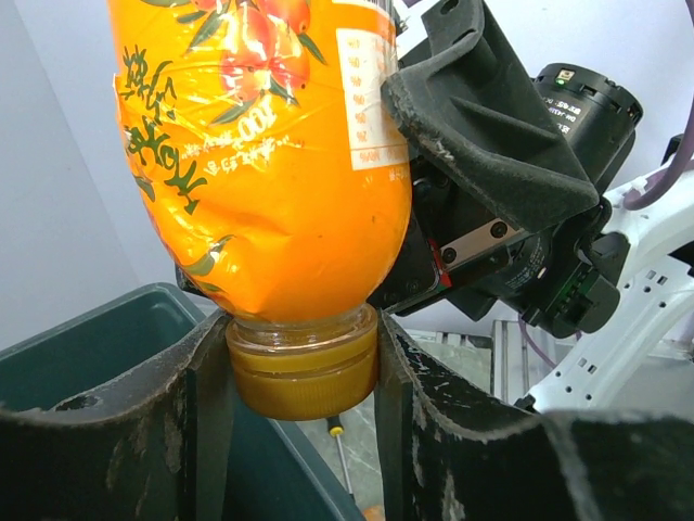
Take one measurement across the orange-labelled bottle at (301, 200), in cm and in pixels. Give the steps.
Actual span ~ 5.9 cm
Edge pixels: (150, 214), (409, 191)
Span in the image = sqrt((409 - 150)**2 + (214 - 191)**2) = 260 px
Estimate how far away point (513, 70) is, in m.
0.161
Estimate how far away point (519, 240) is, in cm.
16.8
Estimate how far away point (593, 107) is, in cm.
22.5
